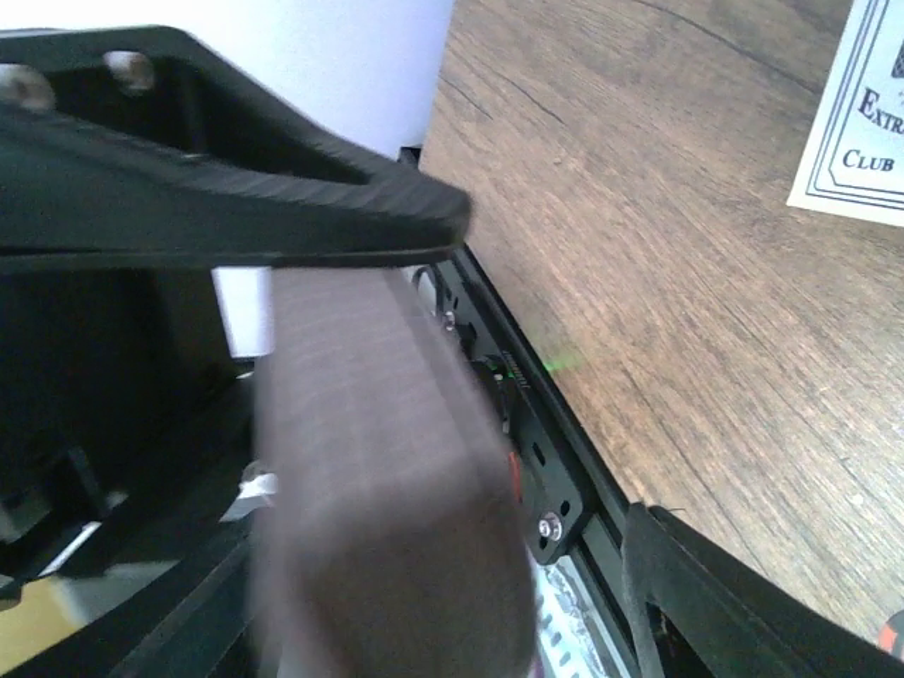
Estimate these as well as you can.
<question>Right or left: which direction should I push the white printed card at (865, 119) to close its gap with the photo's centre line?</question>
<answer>left</answer>
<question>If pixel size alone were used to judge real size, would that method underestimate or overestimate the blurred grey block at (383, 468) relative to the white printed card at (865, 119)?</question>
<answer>overestimate</answer>
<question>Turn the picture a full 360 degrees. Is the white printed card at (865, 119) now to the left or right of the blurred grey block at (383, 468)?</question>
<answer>right</answer>
